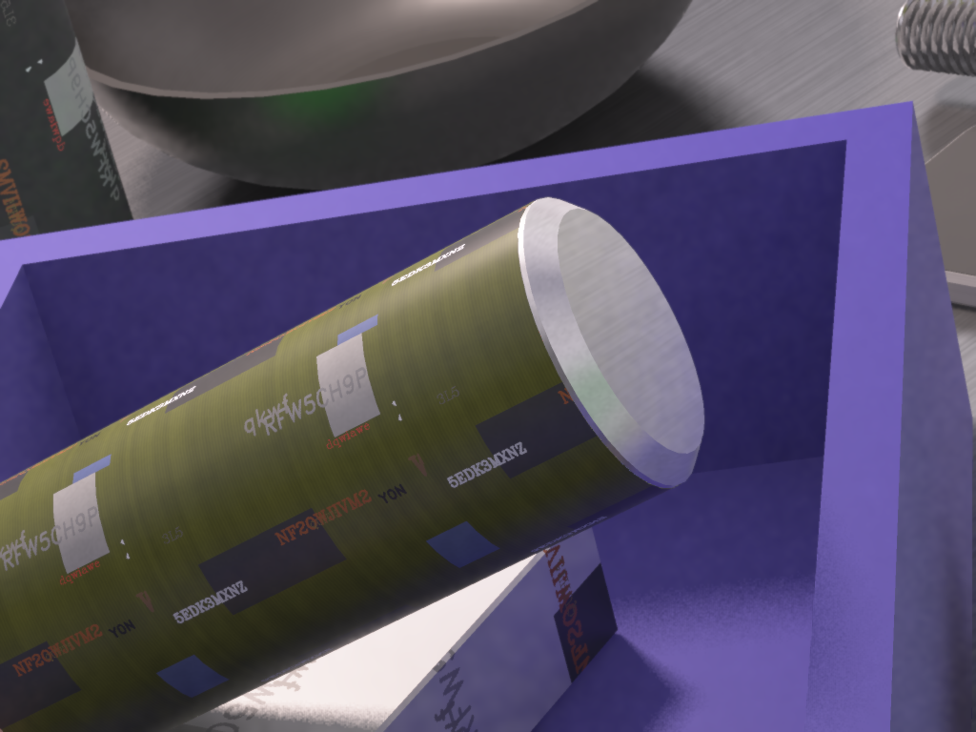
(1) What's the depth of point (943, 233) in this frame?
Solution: about 0.771 metres
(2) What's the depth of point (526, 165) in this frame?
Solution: about 0.695 metres
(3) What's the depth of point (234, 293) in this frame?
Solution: about 0.707 metres
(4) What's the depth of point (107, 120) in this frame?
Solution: about 0.960 metres
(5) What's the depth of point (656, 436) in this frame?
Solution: about 0.553 metres
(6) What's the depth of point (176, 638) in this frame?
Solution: about 0.576 metres
